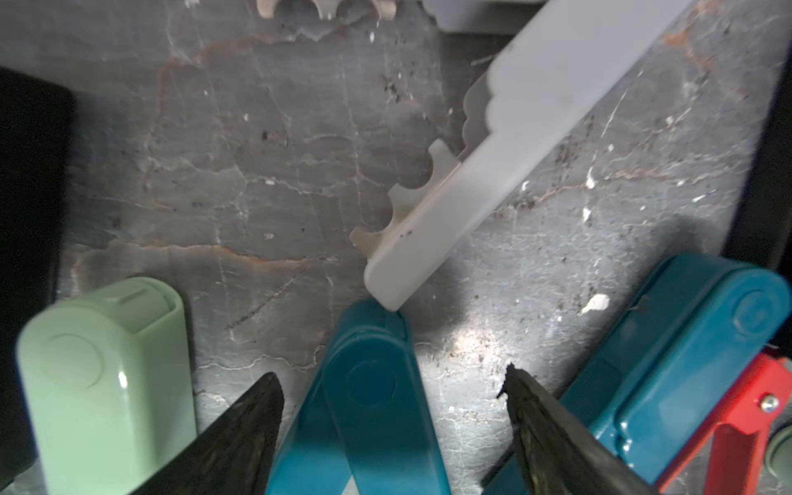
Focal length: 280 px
If one sentence says the straight teal pliers located at (685,343) is not left of centre and another says the straight teal pliers located at (685,343) is not right of centre, which sentence is wrong, the first or the second? Format: JSON -> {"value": "the second"}
Pulling a blind down over this picture from the top, which disappears first: the mint pliers located at (99,377) or the grey toothed pliers located at (493,171)? Format: JSON -> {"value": "the grey toothed pliers"}
If the mint pliers located at (99,377) were slid straight toward the straight teal pliers located at (685,343), would it move left or right across the image? Format: JSON -> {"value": "right"}
Suppose a straight sweep across the picture passes the mint pliers located at (99,377) and then the grey toothed pliers located at (493,171). Does it end on the right or left side? Format: JSON -> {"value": "right"}
